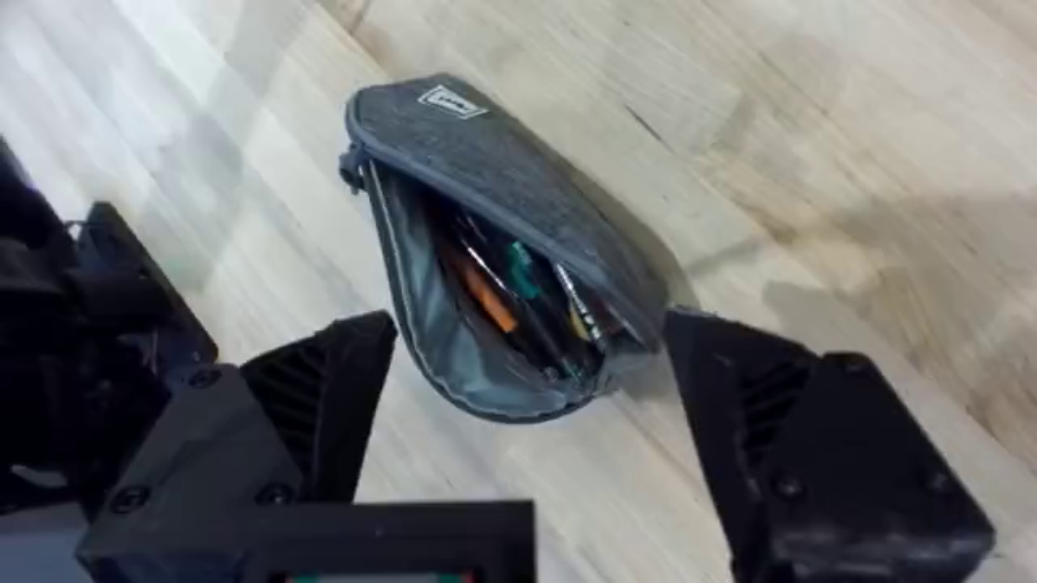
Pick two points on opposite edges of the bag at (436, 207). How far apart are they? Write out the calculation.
Physical size: about 21.1 cm
Edges: (348, 107), (600, 392)
Size in pixels = sqrt((600 - 348)^2 + (392 - 107)^2) = 380 px
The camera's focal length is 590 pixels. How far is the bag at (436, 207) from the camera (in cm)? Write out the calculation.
Depth = focal length * physical size / size in pixels = 590 * 21.1 / 380 = 32.8 cm
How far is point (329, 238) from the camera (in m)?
0.454
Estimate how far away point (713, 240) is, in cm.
33.1
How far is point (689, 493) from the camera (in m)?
0.352
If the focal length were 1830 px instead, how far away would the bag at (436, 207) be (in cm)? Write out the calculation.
Depth = focal length * physical size / size in pixels = 1830 * 21.1 / 380 = 101.6 cm
